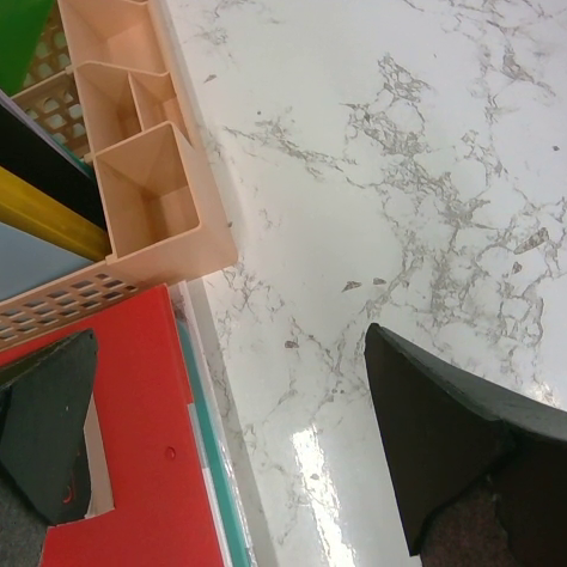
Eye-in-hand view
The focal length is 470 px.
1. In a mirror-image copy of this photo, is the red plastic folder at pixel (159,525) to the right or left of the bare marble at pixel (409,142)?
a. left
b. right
b.
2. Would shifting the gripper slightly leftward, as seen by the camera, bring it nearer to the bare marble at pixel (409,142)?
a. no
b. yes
a.
